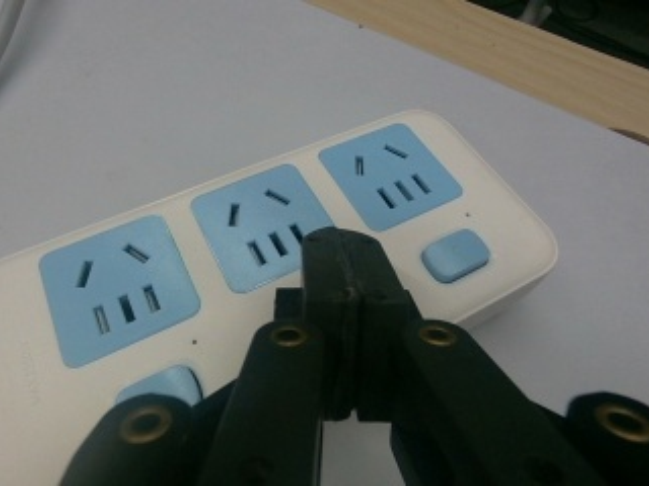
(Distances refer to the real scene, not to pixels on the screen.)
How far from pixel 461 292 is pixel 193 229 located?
7.5 centimetres

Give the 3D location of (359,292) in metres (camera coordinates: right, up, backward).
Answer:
(0.006, -0.009, -0.079)

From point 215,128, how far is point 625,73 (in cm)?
22.8

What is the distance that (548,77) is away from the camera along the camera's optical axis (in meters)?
0.244

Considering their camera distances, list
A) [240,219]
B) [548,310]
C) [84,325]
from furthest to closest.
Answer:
[548,310] → [240,219] → [84,325]

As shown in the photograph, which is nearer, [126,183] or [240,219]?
[240,219]

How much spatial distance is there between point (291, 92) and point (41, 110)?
0.108 metres

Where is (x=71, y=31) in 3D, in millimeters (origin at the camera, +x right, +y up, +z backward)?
(-125, 105, -210)

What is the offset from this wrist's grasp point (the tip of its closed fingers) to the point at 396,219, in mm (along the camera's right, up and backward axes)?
(19, 13, -17)

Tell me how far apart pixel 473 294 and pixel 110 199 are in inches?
5.06

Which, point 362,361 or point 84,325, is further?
point 84,325

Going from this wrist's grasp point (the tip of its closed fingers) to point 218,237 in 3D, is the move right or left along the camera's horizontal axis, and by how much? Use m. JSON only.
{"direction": "left", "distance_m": 0.031}

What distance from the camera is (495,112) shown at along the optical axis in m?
0.202

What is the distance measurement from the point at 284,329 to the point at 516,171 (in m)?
0.146

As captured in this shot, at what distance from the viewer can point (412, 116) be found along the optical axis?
154 millimetres

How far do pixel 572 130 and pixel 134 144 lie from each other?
0.188 metres

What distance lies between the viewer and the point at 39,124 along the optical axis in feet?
0.576

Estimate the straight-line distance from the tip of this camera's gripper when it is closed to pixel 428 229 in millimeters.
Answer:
34

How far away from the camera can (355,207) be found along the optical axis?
0.130m

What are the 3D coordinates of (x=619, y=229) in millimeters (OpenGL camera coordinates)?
(111, 5, -172)

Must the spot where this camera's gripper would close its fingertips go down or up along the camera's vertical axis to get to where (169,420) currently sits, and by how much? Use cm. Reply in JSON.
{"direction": "down", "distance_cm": 1.8}

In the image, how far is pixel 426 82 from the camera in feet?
0.689

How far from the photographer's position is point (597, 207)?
17.7 centimetres

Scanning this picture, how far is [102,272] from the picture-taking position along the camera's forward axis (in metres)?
0.112

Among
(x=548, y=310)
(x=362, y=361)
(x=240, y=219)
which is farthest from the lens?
(x=548, y=310)

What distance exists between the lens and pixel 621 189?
0.602 ft
